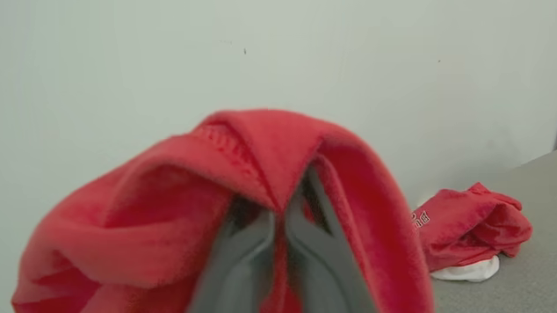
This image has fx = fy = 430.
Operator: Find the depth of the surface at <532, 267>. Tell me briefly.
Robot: From the lens, the surface at <532, 267> is about 56.2 centimetres away.
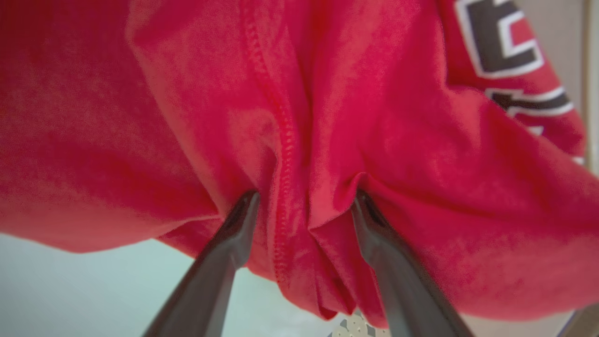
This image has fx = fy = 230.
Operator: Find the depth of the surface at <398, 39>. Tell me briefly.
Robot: From the lens, the surface at <398, 39> is about 7.5 centimetres away.
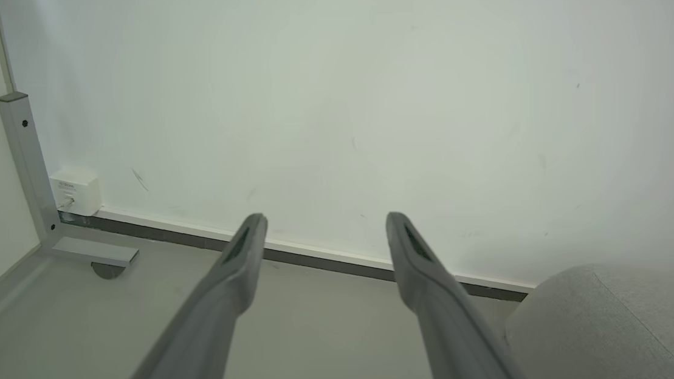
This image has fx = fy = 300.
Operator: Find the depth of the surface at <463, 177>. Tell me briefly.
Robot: From the lens, the surface at <463, 177> is about 69.0 centimetres away.
